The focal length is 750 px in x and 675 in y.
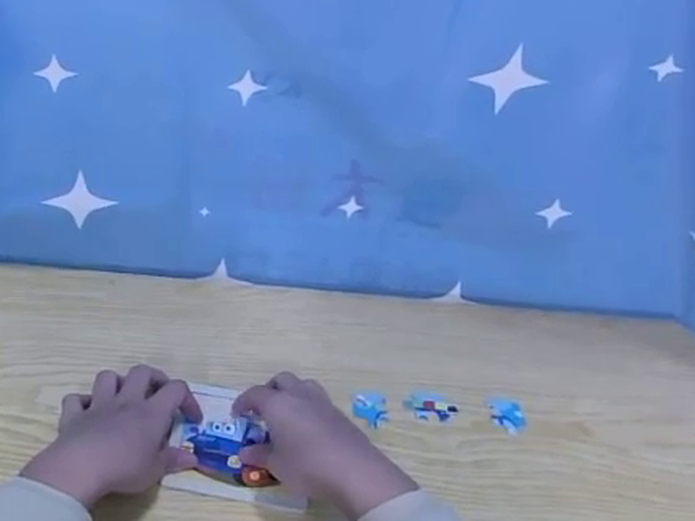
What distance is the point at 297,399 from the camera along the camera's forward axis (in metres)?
0.54

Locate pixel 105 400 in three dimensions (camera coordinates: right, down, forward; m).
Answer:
(-0.181, 0.117, 0.545)

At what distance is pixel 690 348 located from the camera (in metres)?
0.84

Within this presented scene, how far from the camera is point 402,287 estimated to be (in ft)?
2.60

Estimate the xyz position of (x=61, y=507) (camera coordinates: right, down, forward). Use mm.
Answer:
(-163, 158, 412)

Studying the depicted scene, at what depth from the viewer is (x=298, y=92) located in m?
0.65

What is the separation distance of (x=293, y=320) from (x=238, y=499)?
21.4 cm

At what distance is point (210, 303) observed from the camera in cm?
70.8

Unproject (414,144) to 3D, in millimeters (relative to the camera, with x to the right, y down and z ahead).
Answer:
(56, -115, 698)

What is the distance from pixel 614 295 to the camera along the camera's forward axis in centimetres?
82.9

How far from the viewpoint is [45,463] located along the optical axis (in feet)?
1.47

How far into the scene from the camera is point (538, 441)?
687 mm

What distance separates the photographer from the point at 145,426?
512 mm
